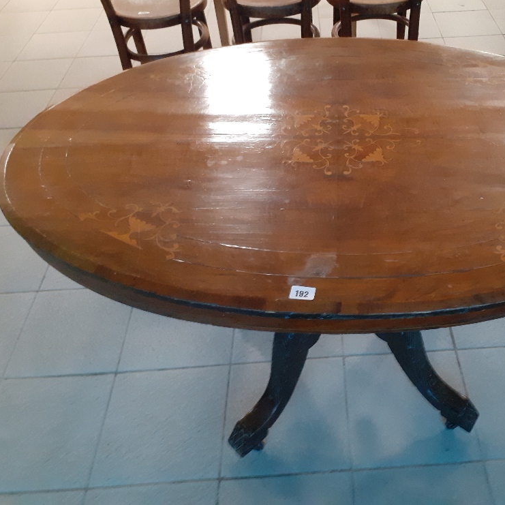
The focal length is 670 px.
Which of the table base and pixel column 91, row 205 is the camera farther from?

the table base

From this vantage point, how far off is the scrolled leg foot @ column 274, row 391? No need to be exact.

about 1.7m

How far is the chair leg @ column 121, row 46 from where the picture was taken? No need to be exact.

about 2.5m

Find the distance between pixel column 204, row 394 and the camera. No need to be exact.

about 1.9m

